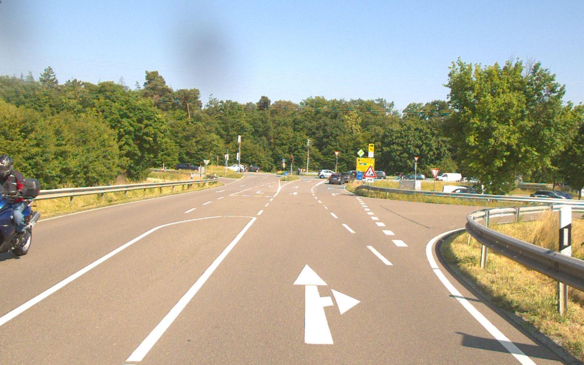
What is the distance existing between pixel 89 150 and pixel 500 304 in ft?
156

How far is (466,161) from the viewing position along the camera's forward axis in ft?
137

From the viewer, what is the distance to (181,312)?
6.71m

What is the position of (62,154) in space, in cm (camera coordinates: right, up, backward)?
(-1761, 208, -4643)

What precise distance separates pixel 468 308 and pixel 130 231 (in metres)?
10.6

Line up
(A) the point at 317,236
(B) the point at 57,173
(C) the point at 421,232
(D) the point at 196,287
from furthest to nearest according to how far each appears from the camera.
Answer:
1. (B) the point at 57,173
2. (C) the point at 421,232
3. (A) the point at 317,236
4. (D) the point at 196,287

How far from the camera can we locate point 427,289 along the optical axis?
8.33 meters

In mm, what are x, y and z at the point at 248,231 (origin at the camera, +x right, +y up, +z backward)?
(-1178, -1275, -16233)

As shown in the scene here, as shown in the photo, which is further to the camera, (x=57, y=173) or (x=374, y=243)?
(x=57, y=173)

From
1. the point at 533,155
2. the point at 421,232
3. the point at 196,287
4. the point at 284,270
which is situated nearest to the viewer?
the point at 196,287

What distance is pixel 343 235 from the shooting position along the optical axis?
1593 centimetres

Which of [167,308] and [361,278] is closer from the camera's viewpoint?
[167,308]

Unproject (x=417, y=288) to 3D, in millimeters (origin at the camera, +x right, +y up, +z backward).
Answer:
(1790, -1432, -8434)

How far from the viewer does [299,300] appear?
7.47 metres

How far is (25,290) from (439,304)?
207 inches

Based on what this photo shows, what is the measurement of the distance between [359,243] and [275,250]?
246 cm

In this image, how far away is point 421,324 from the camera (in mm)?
6308

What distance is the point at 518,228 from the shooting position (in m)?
20.3

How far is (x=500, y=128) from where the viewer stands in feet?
129

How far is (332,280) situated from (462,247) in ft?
18.9

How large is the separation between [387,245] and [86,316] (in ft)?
28.1

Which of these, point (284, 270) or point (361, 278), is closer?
point (361, 278)

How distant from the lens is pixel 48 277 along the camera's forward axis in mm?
8725
